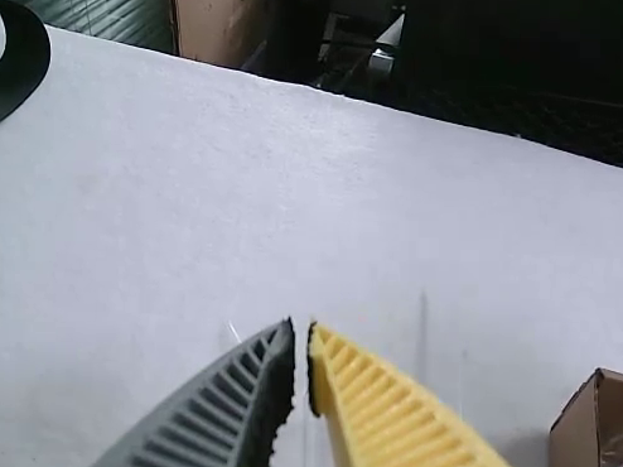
**What's the as-the-crow-flies distance from the surface at (303, 49) to the surface at (513, 393)?
1: 891 millimetres
2: 1560 millimetres
3: 2730 millimetres
4: 509 millimetres**
2

**In this picture, how far from the camera is the surface at (319, 0)?
1: 840 millimetres
2: 1642 millimetres**
2

**What depth does the camera see the surface at (450, 182) at?
1: 224 millimetres
2: 391 millimetres
3: 1197 millimetres
4: 685 millimetres**
2

